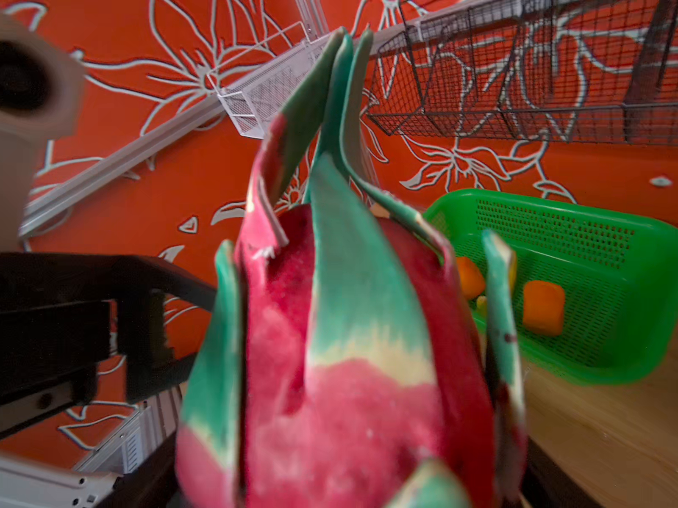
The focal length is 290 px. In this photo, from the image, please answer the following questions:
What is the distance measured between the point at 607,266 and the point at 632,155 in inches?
6.33

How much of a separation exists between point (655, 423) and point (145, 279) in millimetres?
527

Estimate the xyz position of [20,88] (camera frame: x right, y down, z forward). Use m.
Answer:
(-0.106, -0.052, 0.096)

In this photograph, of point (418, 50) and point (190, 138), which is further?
point (190, 138)

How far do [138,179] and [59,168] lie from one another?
10.8cm

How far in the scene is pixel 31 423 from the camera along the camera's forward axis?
11.8 cm

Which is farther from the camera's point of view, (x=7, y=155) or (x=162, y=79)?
(x=162, y=79)

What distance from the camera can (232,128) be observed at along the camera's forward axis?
63.1 cm

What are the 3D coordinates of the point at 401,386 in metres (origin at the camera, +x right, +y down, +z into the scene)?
(0.011, 0.022, 0.052)

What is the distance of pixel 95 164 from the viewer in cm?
51.2

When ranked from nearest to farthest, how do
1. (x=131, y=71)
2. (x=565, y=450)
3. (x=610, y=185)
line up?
(x=565, y=450), (x=610, y=185), (x=131, y=71)

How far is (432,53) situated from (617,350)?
517 mm

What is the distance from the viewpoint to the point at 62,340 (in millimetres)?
123

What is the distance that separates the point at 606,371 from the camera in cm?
30.2

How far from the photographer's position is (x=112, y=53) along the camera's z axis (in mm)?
486

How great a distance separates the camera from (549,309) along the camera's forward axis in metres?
0.394

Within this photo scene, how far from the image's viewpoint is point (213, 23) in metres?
0.556
